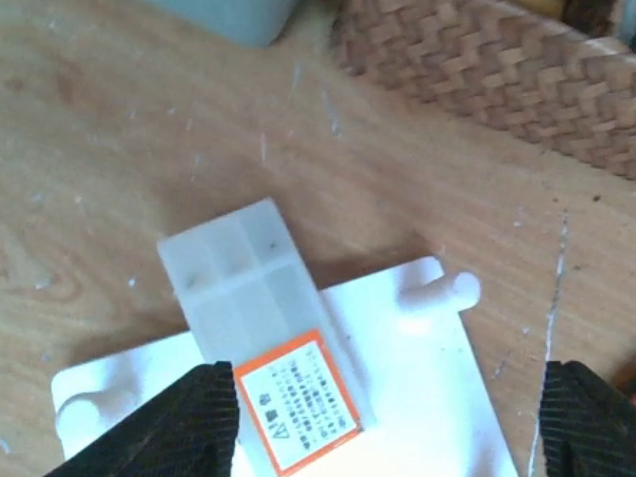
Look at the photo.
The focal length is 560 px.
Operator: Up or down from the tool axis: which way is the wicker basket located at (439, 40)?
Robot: Up.
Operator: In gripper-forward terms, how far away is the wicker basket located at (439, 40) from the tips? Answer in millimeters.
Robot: ~174 mm.
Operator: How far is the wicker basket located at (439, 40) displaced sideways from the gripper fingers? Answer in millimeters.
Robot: 21 mm to the right.
